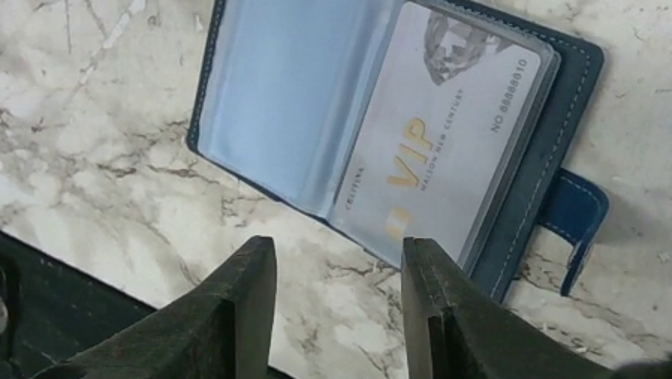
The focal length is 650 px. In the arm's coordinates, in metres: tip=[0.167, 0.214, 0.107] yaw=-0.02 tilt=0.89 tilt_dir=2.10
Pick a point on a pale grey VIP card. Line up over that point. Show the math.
Pale grey VIP card: pixel (460, 77)
Going straight down, the gripper lands at: (482, 192)
Offset right in the picture ≈ -0.009 m
Offset up in the picture ≈ 0.039 m
Picture right, in the arm's axes = (cos(yaw), sin(yaw)) = (cos(-0.02), sin(-0.02)) = (1.000, -0.020)
Picture up, in the arm's axes = (-sin(yaw), cos(yaw)) = (0.020, 1.000)
Move = offset right × picture right + offset up × picture up = -0.009 × (1.000, -0.020) + 0.039 × (0.020, 1.000) = (-0.008, 0.039) m
New position = tip + move = (0.167, 0.214) + (-0.008, 0.039) = (0.159, 0.253) m
Distance to move = √((-0.008)² + 0.039²) = 0.040 m
Lined up already (within 0.02 m)? 0.040 ≥ 0.02, so no
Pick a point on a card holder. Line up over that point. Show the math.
Card holder: pixel (310, 5)
Going straight down, the gripper lands at: (482, 192)
Offset right in the picture ≈ -0.068 m
Offset up in the picture ≈ 0.066 m
Picture right, in the arm's axes = (cos(yaw), sin(yaw)) = (cos(-0.02), sin(-0.02)) = (1.000, -0.020)
Picture up, in the arm's axes = (-sin(yaw), cos(yaw)) = (0.020, 1.000)
Move = offset right × picture right + offset up × picture up = -0.068 × (1.000, -0.020) + 0.066 × (0.020, 1.000) = (-0.067, 0.067) m
New position = tip + move = (0.167, 0.214) + (-0.067, 0.067) = (0.100, 0.281) m
Distance to move = √((-0.067)² + 0.067²) = 0.095 m
Lined up already (within 0.02 m)? 0.095 ≥ 0.02, so no
